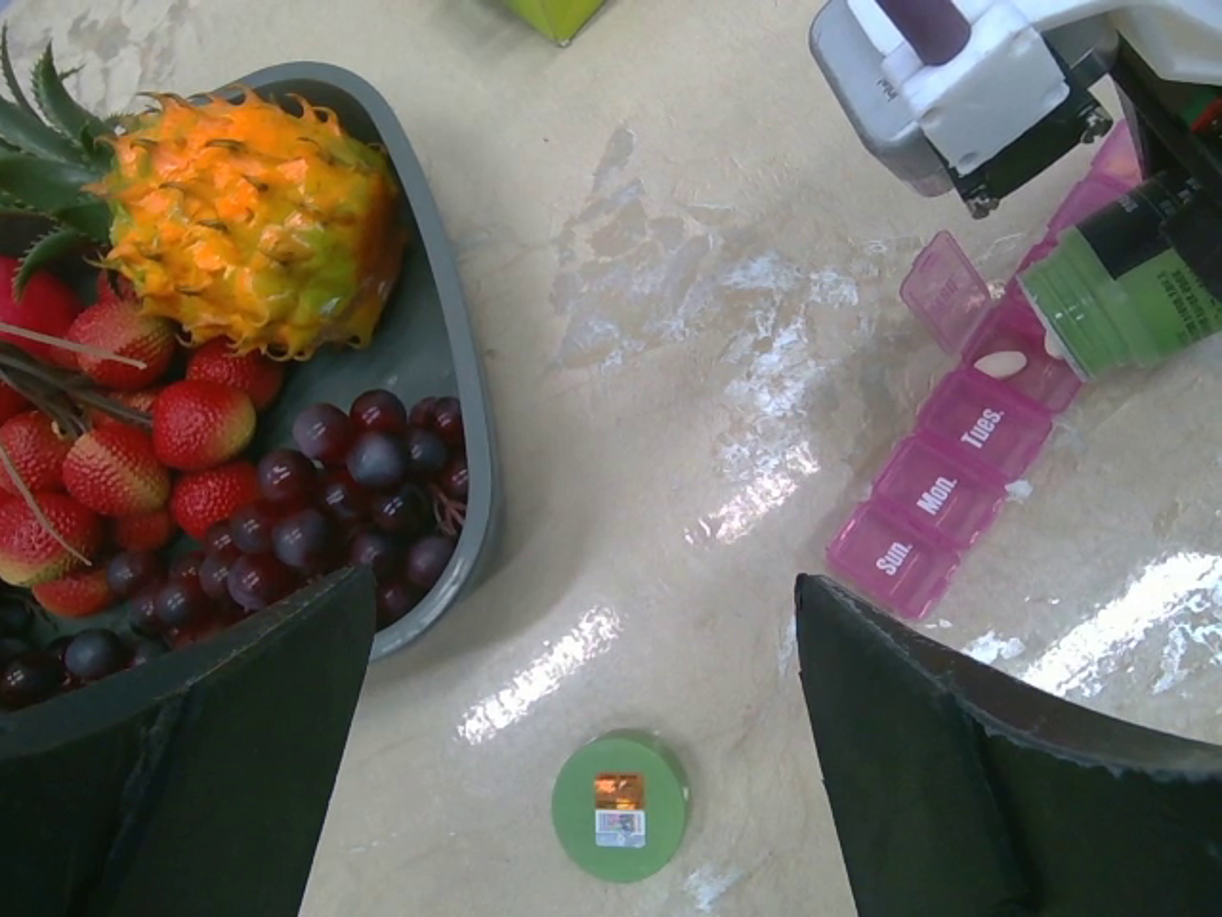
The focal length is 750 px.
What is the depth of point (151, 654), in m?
0.315
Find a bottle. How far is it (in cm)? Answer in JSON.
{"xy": [1114, 295], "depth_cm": 21.1}
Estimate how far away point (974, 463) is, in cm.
25.6
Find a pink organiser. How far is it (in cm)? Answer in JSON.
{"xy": [982, 430], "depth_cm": 25.7}
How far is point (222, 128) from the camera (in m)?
0.263
